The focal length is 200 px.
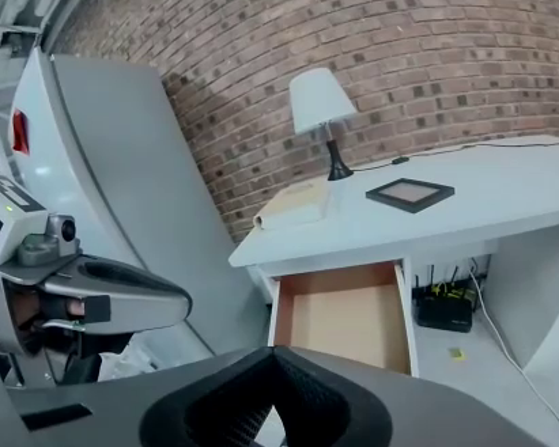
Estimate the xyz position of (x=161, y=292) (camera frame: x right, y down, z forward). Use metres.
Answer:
(-0.086, 0.049, 0.131)

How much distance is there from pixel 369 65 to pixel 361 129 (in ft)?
0.811

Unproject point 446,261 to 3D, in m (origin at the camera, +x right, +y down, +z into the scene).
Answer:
(0.768, 0.159, 0.785)

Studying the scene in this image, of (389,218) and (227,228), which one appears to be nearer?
(389,218)

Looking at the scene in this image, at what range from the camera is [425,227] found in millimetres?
279

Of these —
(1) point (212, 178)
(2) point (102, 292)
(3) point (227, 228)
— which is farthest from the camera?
(3) point (227, 228)

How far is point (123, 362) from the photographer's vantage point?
1.016 metres

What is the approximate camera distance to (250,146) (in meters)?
0.883

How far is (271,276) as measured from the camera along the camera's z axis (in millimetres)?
477

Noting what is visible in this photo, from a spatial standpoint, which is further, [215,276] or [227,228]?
[227,228]

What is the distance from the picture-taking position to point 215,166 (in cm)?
96.2

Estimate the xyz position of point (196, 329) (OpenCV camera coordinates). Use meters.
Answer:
(-0.308, 0.388, 0.670)

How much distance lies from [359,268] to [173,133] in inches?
34.75

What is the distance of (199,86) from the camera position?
0.810 m

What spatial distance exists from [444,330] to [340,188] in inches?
31.93

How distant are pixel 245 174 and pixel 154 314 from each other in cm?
87.9

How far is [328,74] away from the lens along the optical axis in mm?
571

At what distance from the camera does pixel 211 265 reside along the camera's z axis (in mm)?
854

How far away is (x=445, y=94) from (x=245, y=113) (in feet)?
2.637

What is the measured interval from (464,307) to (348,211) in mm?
888

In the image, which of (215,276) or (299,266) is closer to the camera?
(299,266)

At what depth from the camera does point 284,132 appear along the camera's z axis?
0.829 metres

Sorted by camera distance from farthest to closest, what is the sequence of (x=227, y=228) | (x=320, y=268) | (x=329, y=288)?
1. (x=227, y=228)
2. (x=329, y=288)
3. (x=320, y=268)
